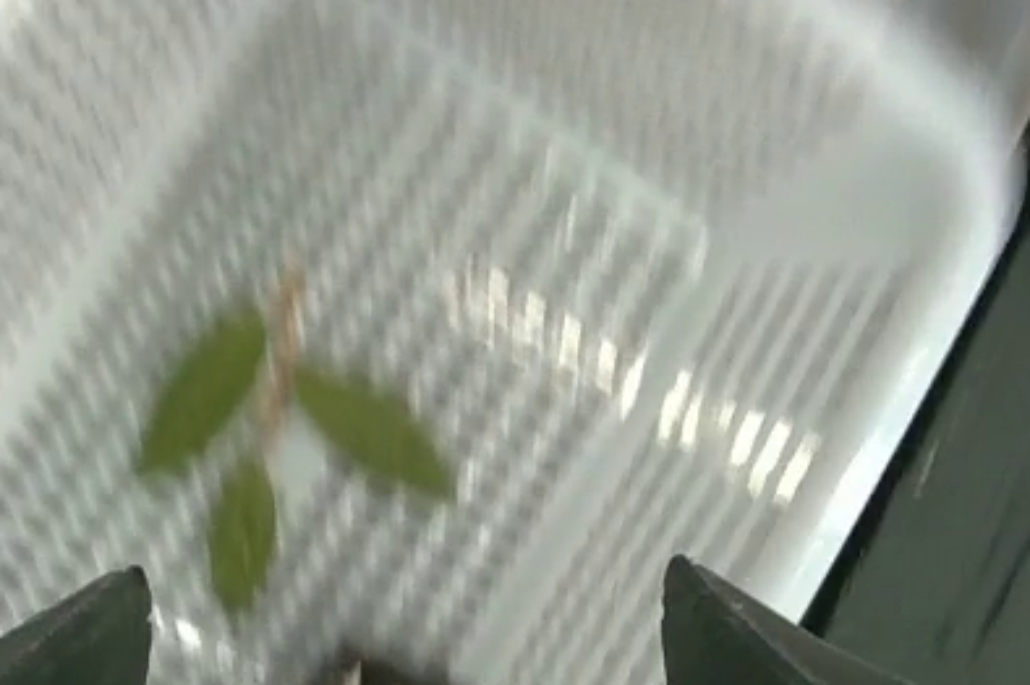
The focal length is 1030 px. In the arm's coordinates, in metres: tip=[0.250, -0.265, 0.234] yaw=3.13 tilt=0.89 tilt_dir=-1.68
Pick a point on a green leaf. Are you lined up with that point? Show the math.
Green leaf: at (362, 419)
Spot straight below the gripper: (342, 515)
Gap right in the picture ≈ 0.007 m
Gap up in the picture ≈ 0.033 m
Picture right, in the arm's axes = (cos(yaw), sin(yaw)) = (cos(3.13), sin(3.13)) = (-1.000, 0.012)
Picture up, in the arm's axes = (-sin(yaw), cos(yaw)) = (-0.012, -1.000)
Move = gap right × picture right + gap up × picture up = 0.007 × (-1.000, 0.012) + 0.033 × (-0.012, -1.000) = (-0.007, -0.033) m
New position = tip + move = (0.250, -0.265) + (-0.007, -0.033) = (0.243, -0.298) m
Distance to move = √((-0.007)² + (-0.033)²) = 0.034 m
Lined up (within 0.02 m)? 0.034 ≥ 0.02, so no
